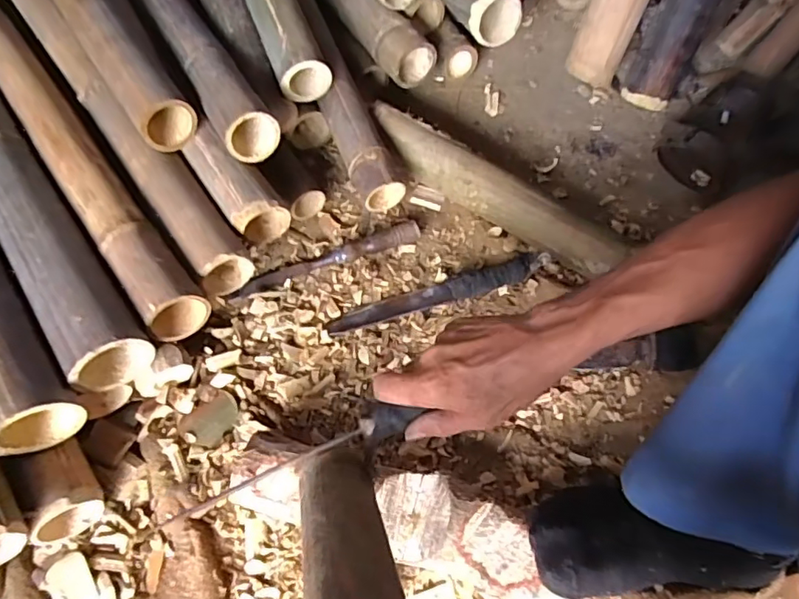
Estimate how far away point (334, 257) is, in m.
0.66
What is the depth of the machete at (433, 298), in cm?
65.7
